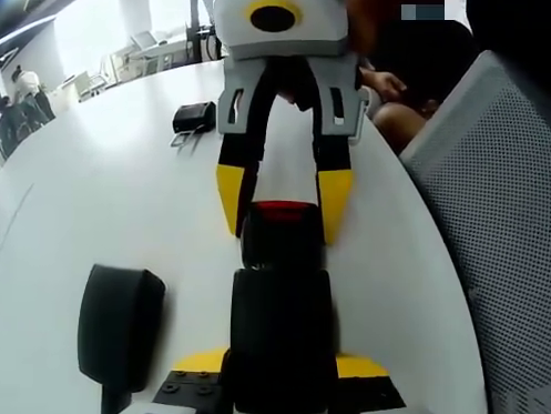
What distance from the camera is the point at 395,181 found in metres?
0.206

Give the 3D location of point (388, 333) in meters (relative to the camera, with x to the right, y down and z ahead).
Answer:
(0.069, 0.074, 0.115)

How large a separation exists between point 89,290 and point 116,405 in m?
0.073

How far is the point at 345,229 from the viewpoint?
167 millimetres

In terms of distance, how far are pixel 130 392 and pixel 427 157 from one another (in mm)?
324

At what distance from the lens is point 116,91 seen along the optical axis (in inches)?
18.28

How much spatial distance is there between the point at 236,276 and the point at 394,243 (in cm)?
11.8

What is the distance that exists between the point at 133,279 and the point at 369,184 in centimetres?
19.7

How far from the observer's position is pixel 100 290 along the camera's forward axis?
10.3cm

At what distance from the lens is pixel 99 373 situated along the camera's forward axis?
0.077m

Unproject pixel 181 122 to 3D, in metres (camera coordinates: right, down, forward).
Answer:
(-0.109, -0.102, 0.249)

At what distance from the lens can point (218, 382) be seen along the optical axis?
64mm

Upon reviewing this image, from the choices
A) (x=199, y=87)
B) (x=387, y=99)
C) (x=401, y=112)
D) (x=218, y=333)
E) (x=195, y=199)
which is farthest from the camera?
(x=387, y=99)

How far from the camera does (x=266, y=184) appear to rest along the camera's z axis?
19.7 cm

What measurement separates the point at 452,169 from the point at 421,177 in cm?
4.1

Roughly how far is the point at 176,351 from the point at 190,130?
23.0cm

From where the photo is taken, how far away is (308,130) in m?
0.259

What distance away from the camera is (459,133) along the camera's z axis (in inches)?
6.91

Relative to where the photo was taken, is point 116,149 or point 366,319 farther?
point 116,149

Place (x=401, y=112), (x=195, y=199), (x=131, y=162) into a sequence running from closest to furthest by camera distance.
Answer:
1. (x=195, y=199)
2. (x=131, y=162)
3. (x=401, y=112)

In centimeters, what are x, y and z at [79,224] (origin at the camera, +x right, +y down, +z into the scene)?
(-19.1, 0.8, 17.0)

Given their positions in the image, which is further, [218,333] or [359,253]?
[359,253]
